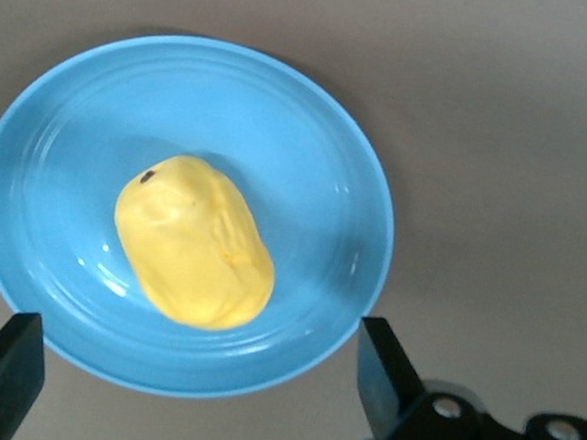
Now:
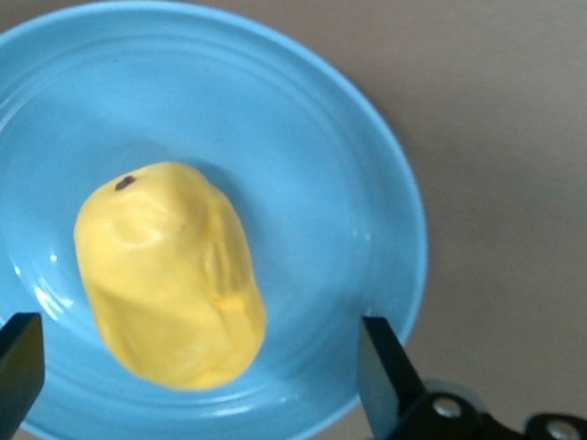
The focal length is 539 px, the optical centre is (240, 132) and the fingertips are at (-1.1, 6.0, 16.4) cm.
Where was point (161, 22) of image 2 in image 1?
[159, 50]
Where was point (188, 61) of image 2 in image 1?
[185, 76]
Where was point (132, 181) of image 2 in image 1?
[152, 174]
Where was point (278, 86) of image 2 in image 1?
[258, 86]
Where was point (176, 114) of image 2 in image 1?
[182, 117]
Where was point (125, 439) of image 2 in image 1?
[179, 376]
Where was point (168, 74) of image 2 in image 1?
[171, 87]
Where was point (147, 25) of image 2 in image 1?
[149, 53]
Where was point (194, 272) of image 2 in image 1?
[207, 237]
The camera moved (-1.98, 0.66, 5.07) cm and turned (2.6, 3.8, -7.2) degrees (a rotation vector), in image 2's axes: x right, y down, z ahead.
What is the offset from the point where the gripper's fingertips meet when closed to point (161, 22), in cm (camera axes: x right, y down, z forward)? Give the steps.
In image 1: (159, 50)
Lens distortion: small
Without the rotation = (159, 50) rotated by (-2.6, -3.8, 7.2) degrees = (132, 62)
Parallax in y = 62 - 22 = 40 px
Pixels from centre = 62 - 132 = -70 px
Depth = (focal length * move down - pixels from centre * move ahead) / parallax = (539 * 0.66 - (-70) * 5.07) / 40 = (355.74 - (-354.9)) / 40 = 710.64 / 40 = 17.8 cm
Right of the camera = (x - centre x) * depth / focal length = (161 - 240) * 17.8 / 539 = -2.6 cm
Down from the camera = (y - centre y) * depth / focal length = (22 - 132) * 17.8 / 539 = -3.6 cm
From the fingertips = (right, down, depth) - fingertips = (-2.6, -3.6, 17.8) - (-1.1, 6.0, 16.4) = (-1.5, -9.6, 1.4) cm
Between the fingers? no
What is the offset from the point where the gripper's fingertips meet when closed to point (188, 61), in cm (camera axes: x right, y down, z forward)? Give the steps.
In image 1: (185, 76)
Lens distortion: small
Without the rotation = (185, 76) rotated by (-2.6, -3.8, 7.2) degrees = (155, 91)
Parallax in x = 155 - 188 = -33 px
Pixels from centre = 155 - 240 = -85 px
Depth = (focal length * move right - pixels from centre * move ahead) / parallax = (539 * (-1.98) - (-85) * 5.07) / (-33) = (-1067.22 - (-430.95)) / (-33) = -636.27 / (-33) = 19.3 cm
Right of the camera = (x - centre x) * depth / focal length = (188 - 240) * 19.3 / 539 = -1.9 cm
Down from the camera = (y - centre y) * depth / focal length = (61 - 132) * 19.3 / 539 = -2.5 cm
From the fingertips = (right, down, depth) - fingertips = (-1.9, -2.5, 19.3) - (-1.1, 6.0, 16.4) = (-0.8, -8.5, 2.9) cm
Between the fingers? no
